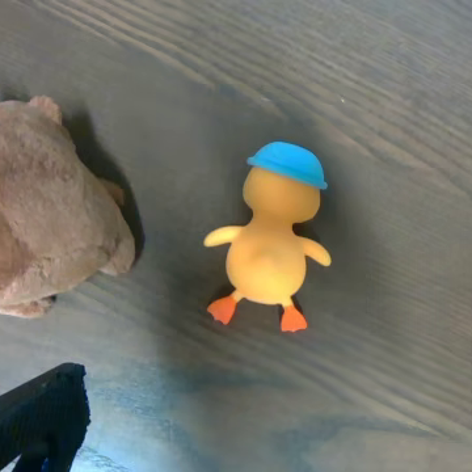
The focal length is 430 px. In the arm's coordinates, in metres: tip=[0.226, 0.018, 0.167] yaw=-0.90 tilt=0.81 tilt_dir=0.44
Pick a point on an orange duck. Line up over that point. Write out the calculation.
Orange duck: pixel (274, 236)
Spot straight below the gripper: (211, 383)
Offset right in the picture ≈ 0.029 m
Offset up in the picture ≈ 0.084 m
Picture right, in the arm's axes = (cos(yaw), sin(yaw)) = (cos(-0.90), sin(-0.90)) = (0.622, -0.783)
Picture up, in the arm's axes = (-sin(yaw), cos(yaw)) = (0.783, 0.622)
Move = offset right × picture right + offset up × picture up = 0.029 × (0.622, -0.783) + 0.084 × (0.783, 0.622) = (0.084, 0.030) m
New position = tip + move = (0.226, 0.018) + (0.084, 0.030) = (0.310, 0.048) m
Distance to move = √(0.084² + 0.030²) = 0.089 m
Already lined up (within 0.02 m)? 0.089 ≥ 0.02, so no
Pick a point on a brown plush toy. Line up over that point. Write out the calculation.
Brown plush toy: pixel (19, 209)
Spot straight below the gripper: (211, 383)
Offset right in the picture ≈ -0.099 m
Offset up in the picture ≈ 0.073 m
Picture right, in the arm's axes = (cos(yaw), sin(yaw)) = (cos(-0.90), sin(-0.90)) = (0.622, -0.783)
Picture up, in the arm's axes = (-sin(yaw), cos(yaw)) = (0.783, 0.622)
Move = offset right × picture right + offset up × picture up = -0.099 × (0.622, -0.783) + 0.073 × (0.783, 0.622) = (-0.004, 0.123) m
New position = tip + move = (0.226, 0.018) + (-0.004, 0.123) = (0.222, 0.141) m
Distance to move = √((-0.004)² + 0.123²) = 0.123 m
Already lined up (within 0.02 m)? 0.123 ≥ 0.02, so no
